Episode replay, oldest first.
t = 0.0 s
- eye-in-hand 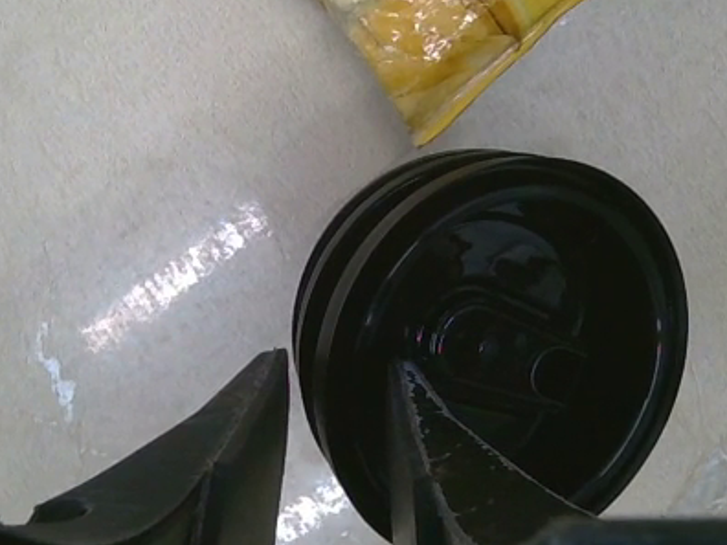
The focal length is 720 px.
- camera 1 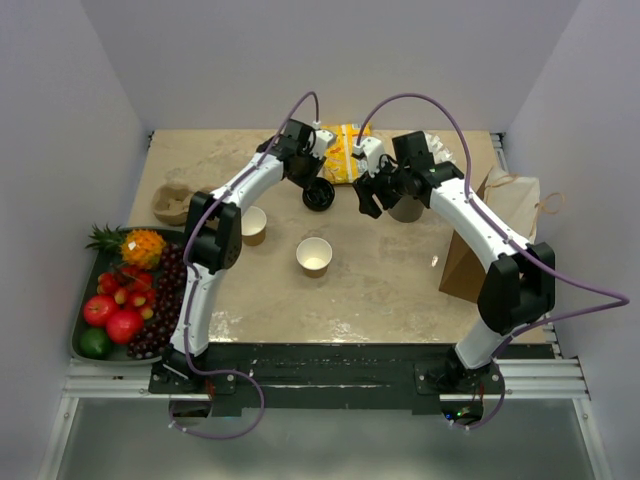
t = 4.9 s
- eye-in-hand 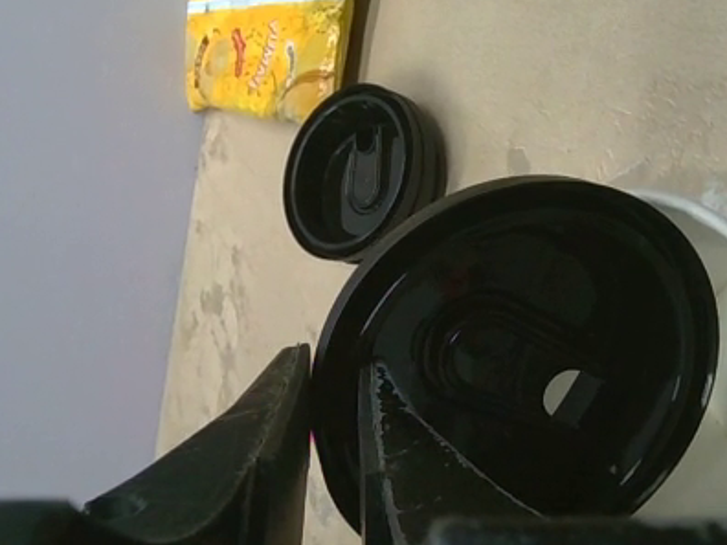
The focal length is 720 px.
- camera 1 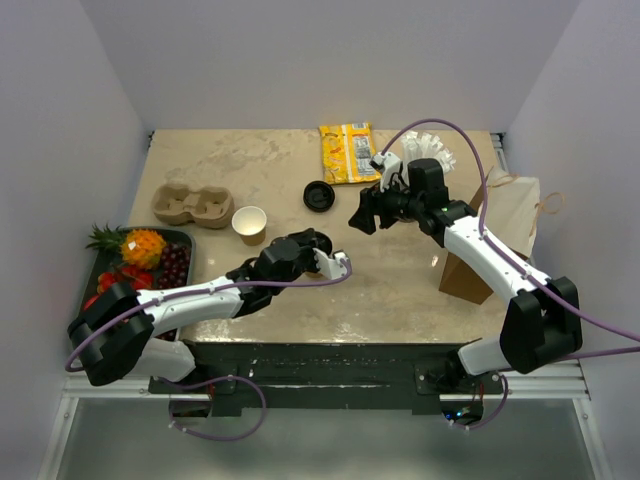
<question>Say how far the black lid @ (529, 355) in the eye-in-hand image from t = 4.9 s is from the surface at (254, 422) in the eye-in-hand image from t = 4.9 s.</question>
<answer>0.079m.</answer>
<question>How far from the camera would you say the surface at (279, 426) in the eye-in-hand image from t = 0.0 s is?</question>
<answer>0.132m.</answer>
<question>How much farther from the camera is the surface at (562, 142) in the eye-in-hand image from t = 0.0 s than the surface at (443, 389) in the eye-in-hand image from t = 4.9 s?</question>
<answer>0.030m.</answer>
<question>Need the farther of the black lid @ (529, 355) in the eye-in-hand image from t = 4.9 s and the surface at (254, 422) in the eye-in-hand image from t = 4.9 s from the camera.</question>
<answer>The black lid @ (529, 355) in the eye-in-hand image from t = 4.9 s.</answer>
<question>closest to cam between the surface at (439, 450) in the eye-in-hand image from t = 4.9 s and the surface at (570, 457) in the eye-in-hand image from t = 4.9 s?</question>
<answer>The surface at (439, 450) in the eye-in-hand image from t = 4.9 s.</answer>
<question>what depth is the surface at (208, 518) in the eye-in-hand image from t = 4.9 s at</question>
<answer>0.069m.</answer>
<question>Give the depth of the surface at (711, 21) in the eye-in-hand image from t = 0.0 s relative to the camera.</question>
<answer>0.181m.</answer>
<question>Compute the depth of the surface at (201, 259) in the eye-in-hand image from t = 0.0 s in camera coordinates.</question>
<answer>0.199m.</answer>
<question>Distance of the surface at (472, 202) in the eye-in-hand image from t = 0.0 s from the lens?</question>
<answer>0.142m.</answer>
